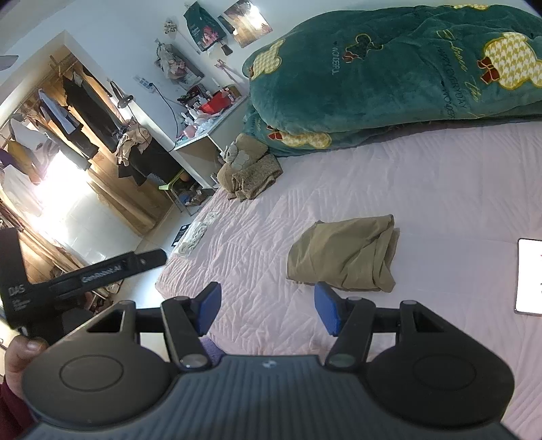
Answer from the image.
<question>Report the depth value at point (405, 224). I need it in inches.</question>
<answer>about 21.4 in</answer>
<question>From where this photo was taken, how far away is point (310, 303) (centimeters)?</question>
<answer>about 55.7 cm</answer>
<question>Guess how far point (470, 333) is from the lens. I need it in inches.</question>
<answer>about 12.0 in</answer>
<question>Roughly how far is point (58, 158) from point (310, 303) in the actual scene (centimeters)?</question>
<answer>about 324.0 cm</answer>
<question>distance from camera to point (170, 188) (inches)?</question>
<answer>about 95.4 in</answer>
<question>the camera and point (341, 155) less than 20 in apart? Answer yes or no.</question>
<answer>no</answer>
